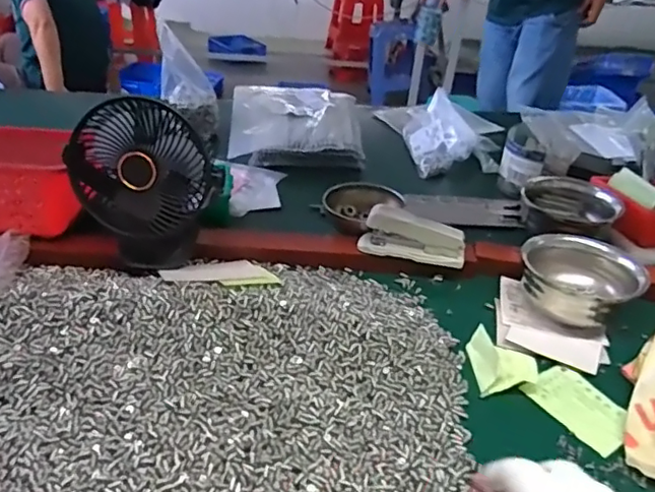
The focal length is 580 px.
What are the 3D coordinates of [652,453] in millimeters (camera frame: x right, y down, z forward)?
(267, 171, 492)

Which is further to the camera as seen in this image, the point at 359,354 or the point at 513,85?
the point at 513,85

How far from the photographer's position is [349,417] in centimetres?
51.0

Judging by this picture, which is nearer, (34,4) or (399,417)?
(399,417)

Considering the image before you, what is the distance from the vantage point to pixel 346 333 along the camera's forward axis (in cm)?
57.8

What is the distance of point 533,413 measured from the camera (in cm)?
54.3

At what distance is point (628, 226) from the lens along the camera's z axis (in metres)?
0.761

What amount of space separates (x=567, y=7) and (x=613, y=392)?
1.735 m

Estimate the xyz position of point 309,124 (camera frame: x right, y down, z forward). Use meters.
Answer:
(-0.032, -0.212, 1.018)

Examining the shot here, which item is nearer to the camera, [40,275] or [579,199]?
[40,275]

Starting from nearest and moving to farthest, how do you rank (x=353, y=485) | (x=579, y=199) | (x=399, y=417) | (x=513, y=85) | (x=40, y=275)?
1. (x=353, y=485)
2. (x=399, y=417)
3. (x=40, y=275)
4. (x=579, y=199)
5. (x=513, y=85)

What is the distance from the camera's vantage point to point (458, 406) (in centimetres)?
53.9

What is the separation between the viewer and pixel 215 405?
0.511 metres

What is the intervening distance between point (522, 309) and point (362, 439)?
27.8 centimetres

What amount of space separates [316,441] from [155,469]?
130 millimetres

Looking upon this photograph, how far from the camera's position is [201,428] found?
48.4cm

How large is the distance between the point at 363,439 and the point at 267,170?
0.549 m

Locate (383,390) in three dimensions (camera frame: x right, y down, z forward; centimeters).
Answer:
(5.2, 13.5, 54.6)

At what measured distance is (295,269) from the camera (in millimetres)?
712

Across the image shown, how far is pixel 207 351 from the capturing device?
56.0 centimetres

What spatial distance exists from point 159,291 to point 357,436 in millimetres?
243

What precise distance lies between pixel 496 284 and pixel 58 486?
0.511 meters

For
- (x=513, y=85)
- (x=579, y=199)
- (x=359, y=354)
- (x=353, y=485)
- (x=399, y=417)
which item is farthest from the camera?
(x=513, y=85)
